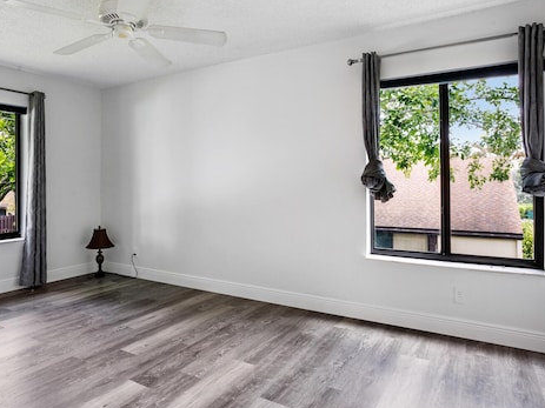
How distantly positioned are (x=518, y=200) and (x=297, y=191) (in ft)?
5.83

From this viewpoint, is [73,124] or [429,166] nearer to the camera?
[429,166]

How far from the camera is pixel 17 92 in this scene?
4320 millimetres

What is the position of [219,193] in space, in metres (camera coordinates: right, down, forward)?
(-0.60, -0.12, 4.45)

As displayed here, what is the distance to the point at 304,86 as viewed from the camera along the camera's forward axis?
390 cm

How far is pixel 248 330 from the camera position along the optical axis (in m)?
3.32

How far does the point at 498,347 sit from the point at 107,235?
14.7 ft

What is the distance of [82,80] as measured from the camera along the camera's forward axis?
4.91 metres

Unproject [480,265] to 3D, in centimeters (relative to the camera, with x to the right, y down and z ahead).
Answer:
(160, 47, 330)

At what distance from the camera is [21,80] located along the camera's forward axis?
173 inches

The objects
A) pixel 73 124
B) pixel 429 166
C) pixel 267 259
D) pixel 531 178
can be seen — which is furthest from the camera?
pixel 73 124

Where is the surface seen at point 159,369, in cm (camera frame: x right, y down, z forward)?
(-74, 109, 258)

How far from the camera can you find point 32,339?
2.99 meters

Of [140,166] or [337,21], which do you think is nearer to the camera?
[337,21]

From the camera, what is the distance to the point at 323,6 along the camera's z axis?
3.06 meters

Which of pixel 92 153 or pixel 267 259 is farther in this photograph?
pixel 92 153

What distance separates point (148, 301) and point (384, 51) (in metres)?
3.26

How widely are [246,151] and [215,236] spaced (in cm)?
102

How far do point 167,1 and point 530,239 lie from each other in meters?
3.22

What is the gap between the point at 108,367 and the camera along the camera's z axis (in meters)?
2.57

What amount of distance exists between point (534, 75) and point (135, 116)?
4.13 m

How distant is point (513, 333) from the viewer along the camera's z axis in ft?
10.3

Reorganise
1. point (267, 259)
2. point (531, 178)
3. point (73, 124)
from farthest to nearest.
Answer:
point (73, 124) → point (267, 259) → point (531, 178)
